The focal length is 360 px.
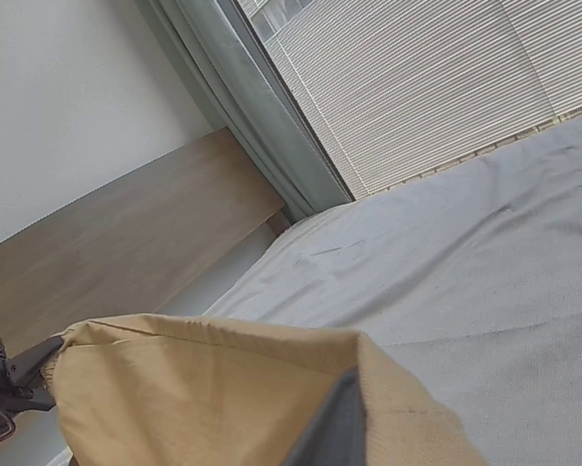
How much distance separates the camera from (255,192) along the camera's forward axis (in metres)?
1.37

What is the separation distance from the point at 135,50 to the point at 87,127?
1.313 feet

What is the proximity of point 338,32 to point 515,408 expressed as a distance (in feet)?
3.75

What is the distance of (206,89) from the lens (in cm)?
131.1

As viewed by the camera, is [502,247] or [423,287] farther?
[423,287]

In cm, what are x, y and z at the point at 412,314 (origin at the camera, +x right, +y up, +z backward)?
(16.0, -11.3, -46.4)

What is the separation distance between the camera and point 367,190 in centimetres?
129.6

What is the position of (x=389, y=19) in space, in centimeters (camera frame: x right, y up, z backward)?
(27.6, 64.3, -93.6)

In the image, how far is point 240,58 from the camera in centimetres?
116.3

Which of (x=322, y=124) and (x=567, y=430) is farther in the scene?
(x=322, y=124)

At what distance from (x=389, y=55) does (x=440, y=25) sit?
189 millimetres

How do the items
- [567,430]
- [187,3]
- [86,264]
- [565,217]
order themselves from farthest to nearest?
[187,3]
[86,264]
[565,217]
[567,430]

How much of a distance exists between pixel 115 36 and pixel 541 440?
1632 millimetres

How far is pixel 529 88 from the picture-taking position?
0.79 m

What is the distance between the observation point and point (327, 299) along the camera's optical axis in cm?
67.3

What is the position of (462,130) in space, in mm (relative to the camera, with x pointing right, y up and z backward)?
(515, 307, -974)

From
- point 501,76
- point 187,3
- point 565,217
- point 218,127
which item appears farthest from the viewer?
point 218,127

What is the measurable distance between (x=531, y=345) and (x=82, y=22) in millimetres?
1613

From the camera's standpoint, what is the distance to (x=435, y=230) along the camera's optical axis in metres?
0.64

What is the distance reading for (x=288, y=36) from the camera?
1.18 m

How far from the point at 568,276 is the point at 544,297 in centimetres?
3.8

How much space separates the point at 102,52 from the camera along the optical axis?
3.936 feet

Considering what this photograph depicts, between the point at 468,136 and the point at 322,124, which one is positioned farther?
the point at 322,124
